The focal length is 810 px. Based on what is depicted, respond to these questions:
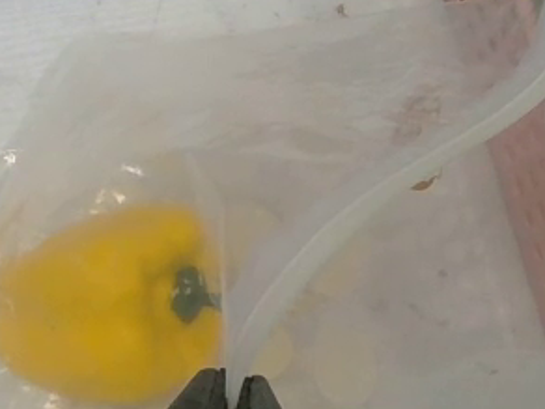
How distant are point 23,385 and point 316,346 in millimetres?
128

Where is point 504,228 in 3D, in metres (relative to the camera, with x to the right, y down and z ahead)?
(0.108, 0.012, 0.377)

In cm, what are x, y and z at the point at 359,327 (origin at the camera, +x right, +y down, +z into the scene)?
(3.9, 5.6, 36.0)

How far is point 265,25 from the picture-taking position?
38.7cm

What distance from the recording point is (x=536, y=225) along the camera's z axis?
1.205 ft

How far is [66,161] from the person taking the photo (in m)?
0.36

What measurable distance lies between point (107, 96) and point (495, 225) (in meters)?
0.19

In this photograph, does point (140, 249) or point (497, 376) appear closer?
point (140, 249)

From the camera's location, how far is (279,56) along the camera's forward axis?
15.04 inches

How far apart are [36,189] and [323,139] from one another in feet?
0.43

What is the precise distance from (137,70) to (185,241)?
0.11 m

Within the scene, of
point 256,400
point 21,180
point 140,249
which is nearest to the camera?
point 256,400

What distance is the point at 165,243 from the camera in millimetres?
287

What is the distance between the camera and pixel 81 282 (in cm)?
27.3

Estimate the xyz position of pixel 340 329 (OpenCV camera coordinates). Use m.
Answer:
(0.030, 0.056, 0.359)

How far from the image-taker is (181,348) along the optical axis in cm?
28.4

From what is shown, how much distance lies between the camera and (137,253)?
279 mm

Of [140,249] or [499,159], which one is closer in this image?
[140,249]

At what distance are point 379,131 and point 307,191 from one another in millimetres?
45

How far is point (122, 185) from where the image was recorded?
0.36 metres

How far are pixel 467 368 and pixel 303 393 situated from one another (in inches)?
2.99

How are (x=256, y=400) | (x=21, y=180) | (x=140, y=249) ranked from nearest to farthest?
(x=256, y=400), (x=140, y=249), (x=21, y=180)
